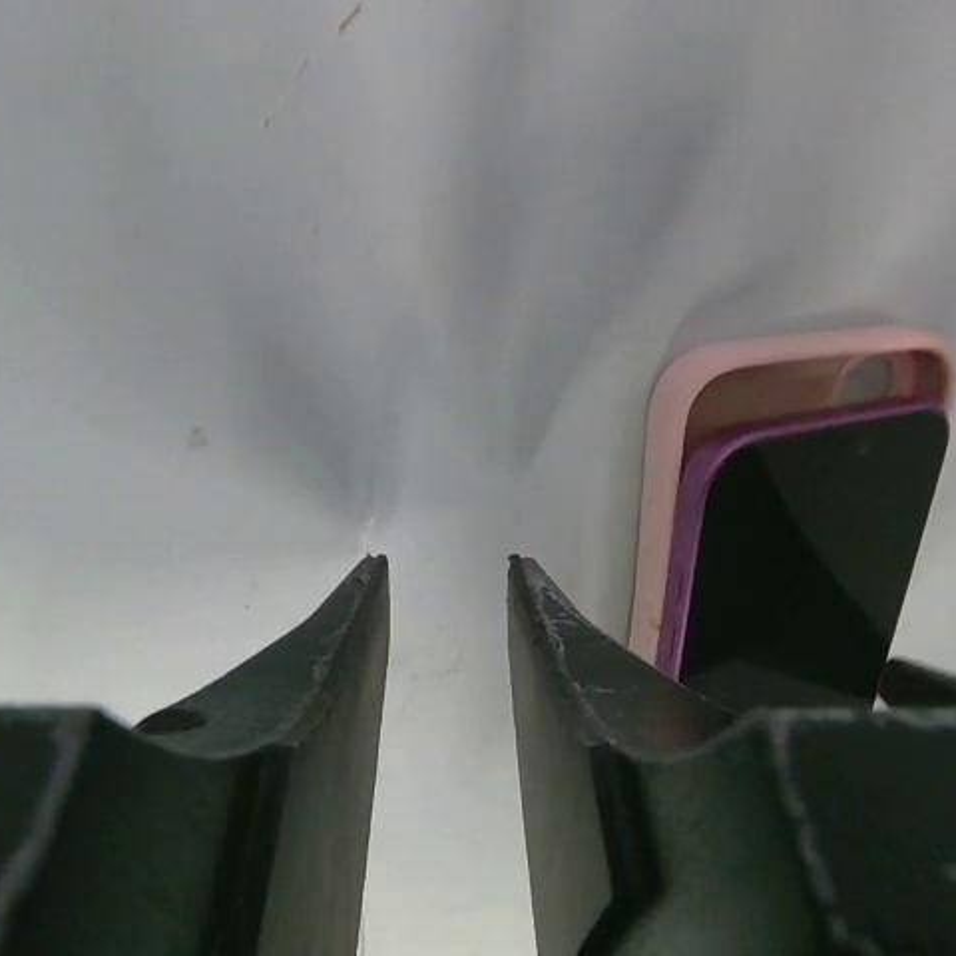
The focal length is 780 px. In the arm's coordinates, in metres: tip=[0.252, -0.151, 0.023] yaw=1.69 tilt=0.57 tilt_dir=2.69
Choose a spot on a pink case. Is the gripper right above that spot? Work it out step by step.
Pink case: at (700, 367)
Where the gripper would land: (423, 539)
Offset right in the image ≈ 0.060 m
Offset up in the image ≈ 0.032 m
Image right, in the arm's axes = (cos(yaw), sin(yaw)) = (cos(1.69), sin(1.69)) = (-0.119, 0.993)
Image up, in the arm's axes = (-sin(yaw), cos(yaw)) = (-0.993, -0.119)
Move = offset right · image right + offset up · image up = 0.060 · (-0.119, 0.993) + 0.032 · (-0.993, -0.119) = (-0.039, 0.056) m
New position = tip + move = (0.252, -0.151) + (-0.039, 0.056) = (0.213, -0.095) m
Length of the move = √((-0.039)² + 0.056²) = 0.068 m
Lined up (within 0.02 m)? 0.068 ≥ 0.02, so no
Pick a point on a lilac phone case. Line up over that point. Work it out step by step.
Lilac phone case: at (710, 457)
Where the gripper would land: (423, 539)
Offset right in the image ≈ 0.058 m
Offset up in the image ≈ 0.015 m
Image right, in the arm's axes = (cos(yaw), sin(yaw)) = (cos(1.69), sin(1.69)) = (-0.119, 0.993)
Image up, in the arm's axes = (-sin(yaw), cos(yaw)) = (-0.993, -0.119)
Move = offset right · image right + offset up · image up = 0.058 · (-0.119, 0.993) + 0.015 · (-0.993, -0.119) = (-0.022, 0.056) m
New position = tip + move = (0.252, -0.151) + (-0.022, 0.056) = (0.230, -0.095) m
Length of the move = √((-0.022)² + 0.056²) = 0.060 m
Lined up already (within 0.02 m)? 0.060 ≥ 0.02, so no
